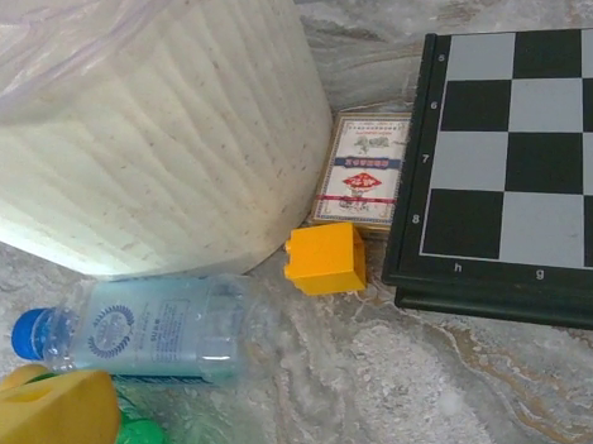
Which direction, left or right, would you tug the checkerboard at 583,160 to get it farther from the middle of the image?
right
If the image were spun a whole turn in its own plane, would the blue-capped bottle at 158,328 lie to the left or right of the small yellow cube at 326,254?
left
Would pushing the small yellow cube at 326,254 toward the blue-capped bottle at 158,328 send it rightward in this image?
no
Sweeping your eyes across from the left edge, would the checkerboard at 583,160 be seen before or after the midpoint?
after
